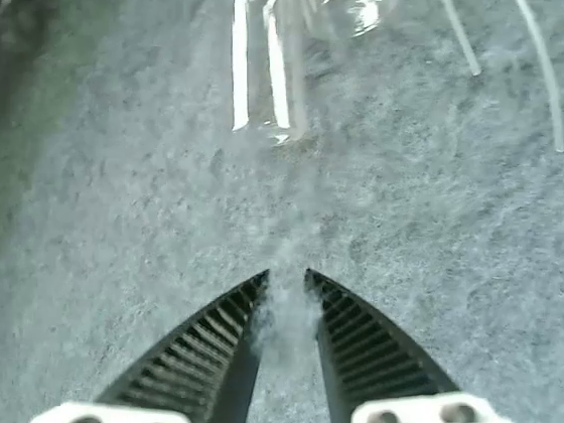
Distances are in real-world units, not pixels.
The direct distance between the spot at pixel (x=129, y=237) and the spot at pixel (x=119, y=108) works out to 8.0 cm.
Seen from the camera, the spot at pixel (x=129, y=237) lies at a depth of 28.0 cm.
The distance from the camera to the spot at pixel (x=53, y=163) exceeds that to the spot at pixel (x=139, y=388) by 22.2 cm.
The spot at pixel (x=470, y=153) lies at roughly 19.6 cm from the camera.
